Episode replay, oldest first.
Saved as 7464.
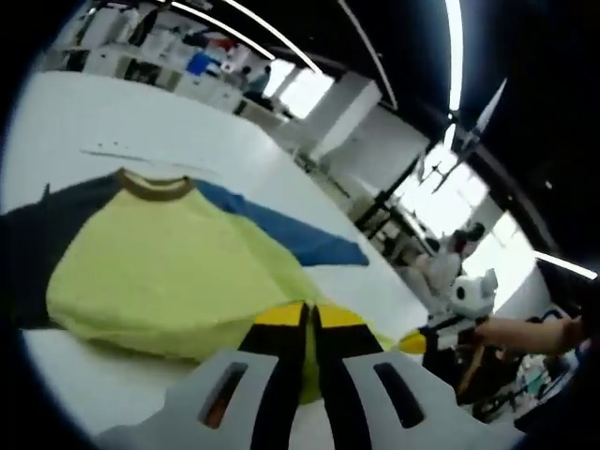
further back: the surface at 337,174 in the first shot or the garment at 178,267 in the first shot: The surface at 337,174 in the first shot.
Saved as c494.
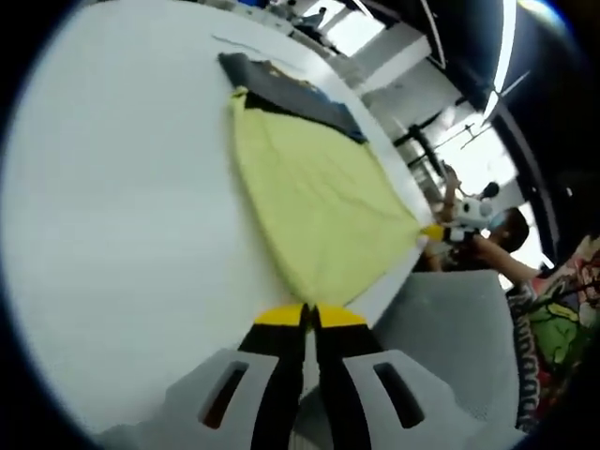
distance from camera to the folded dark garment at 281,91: 0.27m.
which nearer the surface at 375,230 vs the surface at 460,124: The surface at 375,230.
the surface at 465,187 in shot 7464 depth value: 3.19m.
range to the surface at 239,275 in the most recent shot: 0.12m.
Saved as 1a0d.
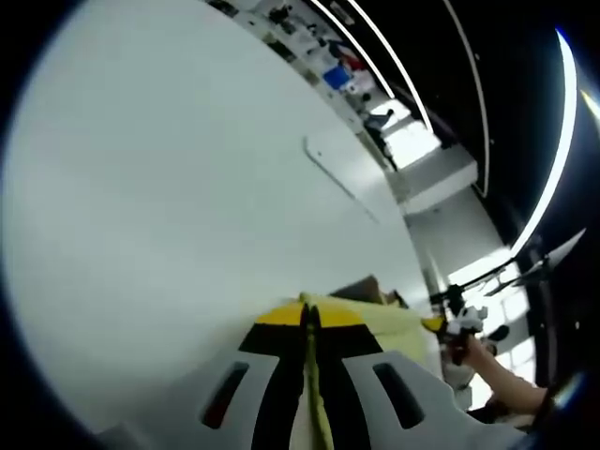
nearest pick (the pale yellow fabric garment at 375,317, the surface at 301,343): The surface at 301,343.
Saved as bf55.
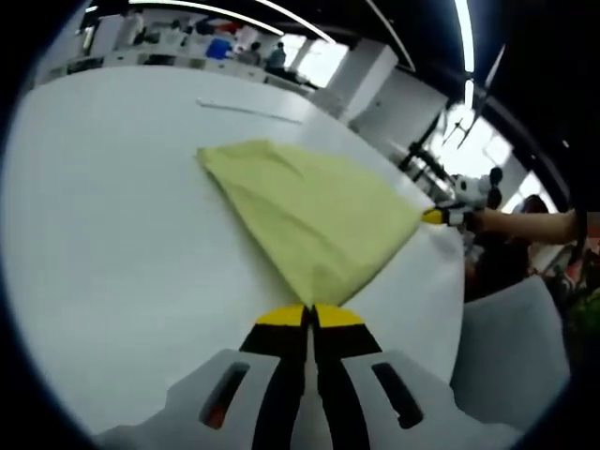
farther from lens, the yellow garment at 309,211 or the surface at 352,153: The surface at 352,153.
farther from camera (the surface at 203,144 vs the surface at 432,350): The surface at 203,144.
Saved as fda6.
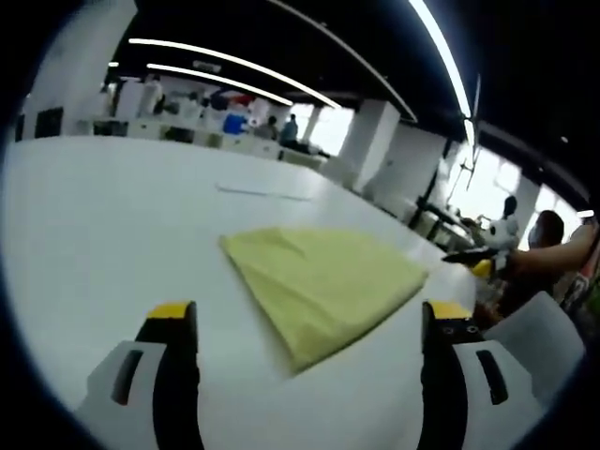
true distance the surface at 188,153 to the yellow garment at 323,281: 0.73m.
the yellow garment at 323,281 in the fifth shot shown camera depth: 0.27m.
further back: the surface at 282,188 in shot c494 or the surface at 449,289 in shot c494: The surface at 449,289 in shot c494.
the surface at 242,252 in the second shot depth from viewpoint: 0.13m.
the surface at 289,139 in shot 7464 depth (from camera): 2.54m.
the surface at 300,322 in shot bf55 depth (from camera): 0.09m.
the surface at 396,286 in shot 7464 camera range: 0.51m.
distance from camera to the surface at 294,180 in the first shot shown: 0.63m.
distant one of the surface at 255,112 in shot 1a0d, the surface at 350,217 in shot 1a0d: The surface at 350,217 in shot 1a0d.
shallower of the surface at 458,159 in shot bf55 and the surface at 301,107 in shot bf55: The surface at 301,107 in shot bf55.
